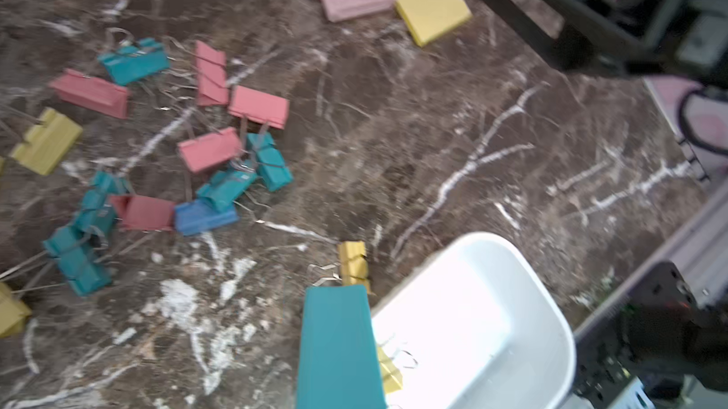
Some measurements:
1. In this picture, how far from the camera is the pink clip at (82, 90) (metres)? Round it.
0.26 m
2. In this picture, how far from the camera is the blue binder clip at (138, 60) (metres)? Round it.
0.28 m
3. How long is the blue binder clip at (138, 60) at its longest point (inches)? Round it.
2 in
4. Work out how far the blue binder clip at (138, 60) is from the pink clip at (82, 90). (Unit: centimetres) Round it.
5 cm
